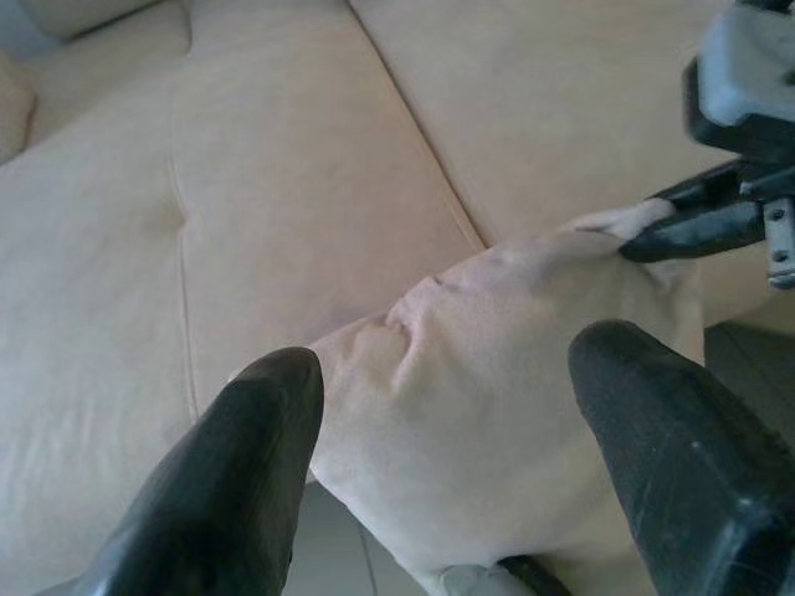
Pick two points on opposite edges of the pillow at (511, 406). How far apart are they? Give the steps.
Actual size ≈ 18.8 cm
Opposite edges: (473, 256), (550, 554)
Size in the image = √((550 - 473)² + (554 - 256)²) = 308 px
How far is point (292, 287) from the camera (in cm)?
45.3
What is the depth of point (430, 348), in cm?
27.7
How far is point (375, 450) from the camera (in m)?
0.277
